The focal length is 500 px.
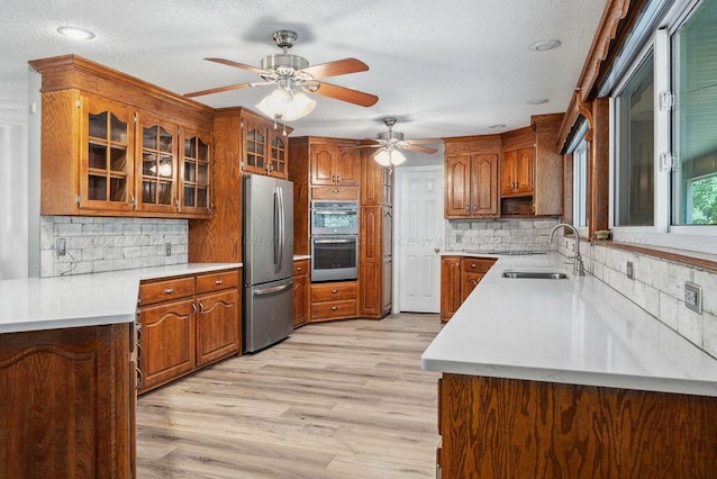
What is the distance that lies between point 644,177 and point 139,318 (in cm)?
315

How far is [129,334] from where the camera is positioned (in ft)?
6.72

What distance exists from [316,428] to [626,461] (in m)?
2.09

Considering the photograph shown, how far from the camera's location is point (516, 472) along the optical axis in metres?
1.14

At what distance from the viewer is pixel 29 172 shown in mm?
3373

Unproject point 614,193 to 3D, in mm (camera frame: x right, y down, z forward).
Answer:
(1541, -274, 3004)

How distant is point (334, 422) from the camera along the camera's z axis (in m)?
2.99

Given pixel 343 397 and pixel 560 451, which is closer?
pixel 560 451

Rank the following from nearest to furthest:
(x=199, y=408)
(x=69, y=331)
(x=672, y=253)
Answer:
1. (x=672, y=253)
2. (x=69, y=331)
3. (x=199, y=408)

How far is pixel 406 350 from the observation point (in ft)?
15.7

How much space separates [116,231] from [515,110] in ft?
12.1

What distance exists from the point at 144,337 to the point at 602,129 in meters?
3.27

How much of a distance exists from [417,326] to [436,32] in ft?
12.6

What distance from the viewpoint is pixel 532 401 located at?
3.70 feet

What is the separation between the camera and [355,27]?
9.03ft

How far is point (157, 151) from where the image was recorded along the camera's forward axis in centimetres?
399

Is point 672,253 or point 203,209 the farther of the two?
point 203,209

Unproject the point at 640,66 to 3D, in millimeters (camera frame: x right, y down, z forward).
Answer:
(1373, -841, 2433)

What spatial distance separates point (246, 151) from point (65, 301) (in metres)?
2.74

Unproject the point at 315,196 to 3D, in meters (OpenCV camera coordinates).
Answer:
(-0.52, -0.52, 6.02)

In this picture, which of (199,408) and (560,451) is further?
(199,408)

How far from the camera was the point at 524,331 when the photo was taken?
145 cm

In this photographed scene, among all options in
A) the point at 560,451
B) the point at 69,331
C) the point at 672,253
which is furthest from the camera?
the point at 69,331
